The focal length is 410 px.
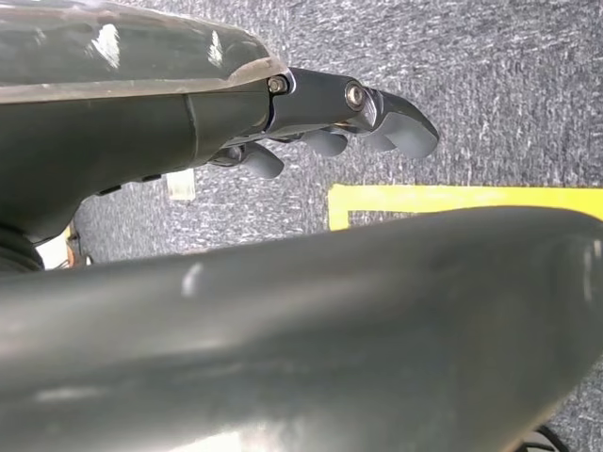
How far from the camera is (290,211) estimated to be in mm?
662

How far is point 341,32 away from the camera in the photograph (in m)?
0.598

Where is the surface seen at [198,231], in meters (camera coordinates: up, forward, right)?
(-0.010, 0.778, -0.193)

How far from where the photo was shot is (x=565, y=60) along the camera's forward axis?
44.8cm

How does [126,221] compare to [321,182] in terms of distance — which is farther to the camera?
[126,221]

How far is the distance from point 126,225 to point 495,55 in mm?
769

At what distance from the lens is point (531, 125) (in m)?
0.475

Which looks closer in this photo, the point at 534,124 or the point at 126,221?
the point at 534,124

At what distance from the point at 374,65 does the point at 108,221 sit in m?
0.682

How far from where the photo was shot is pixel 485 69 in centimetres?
49.6

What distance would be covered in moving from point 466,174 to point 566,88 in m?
0.147

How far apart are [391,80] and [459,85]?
0.314 feet

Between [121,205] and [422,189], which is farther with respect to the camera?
[121,205]

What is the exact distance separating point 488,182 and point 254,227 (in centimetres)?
38.1

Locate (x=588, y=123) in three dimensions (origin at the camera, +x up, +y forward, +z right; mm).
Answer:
(117, 442, 329)

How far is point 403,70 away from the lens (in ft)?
1.818

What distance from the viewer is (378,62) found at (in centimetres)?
57.4

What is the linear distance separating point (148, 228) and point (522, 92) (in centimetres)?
71.6

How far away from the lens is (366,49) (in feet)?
1.901

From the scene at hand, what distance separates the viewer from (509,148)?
1.612 ft

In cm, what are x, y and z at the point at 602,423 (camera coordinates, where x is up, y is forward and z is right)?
(-24.3, 46.9, 37.0)
